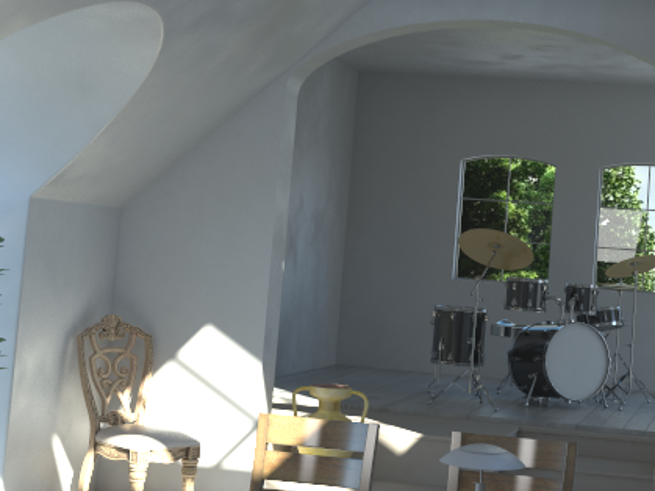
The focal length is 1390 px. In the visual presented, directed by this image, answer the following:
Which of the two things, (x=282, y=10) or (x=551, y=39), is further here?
(x=551, y=39)

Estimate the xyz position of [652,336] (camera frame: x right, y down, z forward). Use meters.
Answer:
(3.10, 0.88, 13.11)

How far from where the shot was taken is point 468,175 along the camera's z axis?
1377cm

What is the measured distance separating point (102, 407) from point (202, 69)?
218 centimetres

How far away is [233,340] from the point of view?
8.84 m

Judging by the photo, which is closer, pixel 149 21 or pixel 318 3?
pixel 149 21

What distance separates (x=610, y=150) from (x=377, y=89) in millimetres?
2437

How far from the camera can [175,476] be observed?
29.3 feet

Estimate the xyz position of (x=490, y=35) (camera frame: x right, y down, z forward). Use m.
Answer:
(1.30, -1.69, 11.00)

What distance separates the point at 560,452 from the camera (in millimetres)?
5023

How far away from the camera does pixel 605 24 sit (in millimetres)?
8208

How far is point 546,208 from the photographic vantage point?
1354 centimetres

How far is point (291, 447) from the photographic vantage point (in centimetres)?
946

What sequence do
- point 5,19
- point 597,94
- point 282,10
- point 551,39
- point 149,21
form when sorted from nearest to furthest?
1. point 5,19
2. point 149,21
3. point 282,10
4. point 551,39
5. point 597,94

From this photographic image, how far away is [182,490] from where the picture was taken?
351 inches

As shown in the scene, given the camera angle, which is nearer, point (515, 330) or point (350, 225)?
point (515, 330)

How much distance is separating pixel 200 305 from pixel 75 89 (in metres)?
1.82

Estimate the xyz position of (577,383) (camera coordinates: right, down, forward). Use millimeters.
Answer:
(1999, 1110, 11047)

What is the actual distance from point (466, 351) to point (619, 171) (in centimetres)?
310

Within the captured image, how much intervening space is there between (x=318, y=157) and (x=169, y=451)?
507 centimetres

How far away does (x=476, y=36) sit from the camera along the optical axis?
36.6 feet

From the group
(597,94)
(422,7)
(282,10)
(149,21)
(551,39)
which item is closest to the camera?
(149,21)

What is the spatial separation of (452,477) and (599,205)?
864cm
